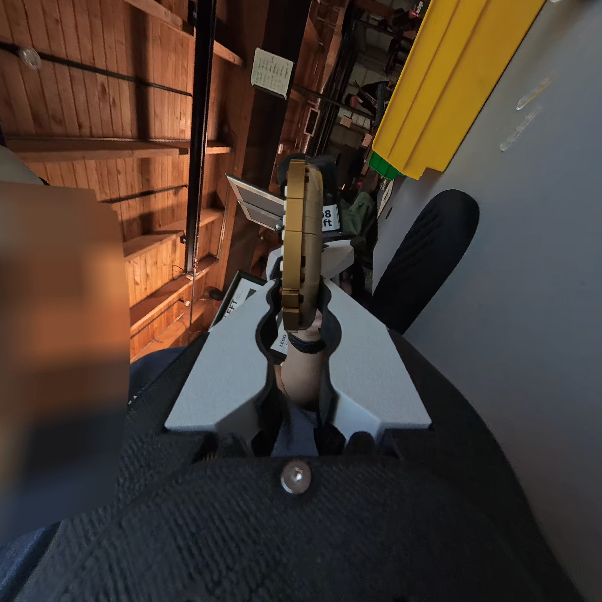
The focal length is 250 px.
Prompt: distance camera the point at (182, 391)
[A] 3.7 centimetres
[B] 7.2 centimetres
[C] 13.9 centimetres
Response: B

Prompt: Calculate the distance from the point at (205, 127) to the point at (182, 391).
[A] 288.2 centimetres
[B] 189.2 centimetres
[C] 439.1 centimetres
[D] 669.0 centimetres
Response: C

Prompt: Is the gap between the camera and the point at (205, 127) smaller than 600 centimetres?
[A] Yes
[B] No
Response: A

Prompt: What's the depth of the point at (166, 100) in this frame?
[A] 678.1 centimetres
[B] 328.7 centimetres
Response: B

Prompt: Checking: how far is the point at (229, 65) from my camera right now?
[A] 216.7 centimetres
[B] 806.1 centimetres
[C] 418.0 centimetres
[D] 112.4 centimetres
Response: C

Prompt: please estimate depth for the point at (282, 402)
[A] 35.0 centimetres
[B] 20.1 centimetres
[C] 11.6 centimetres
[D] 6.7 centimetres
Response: A

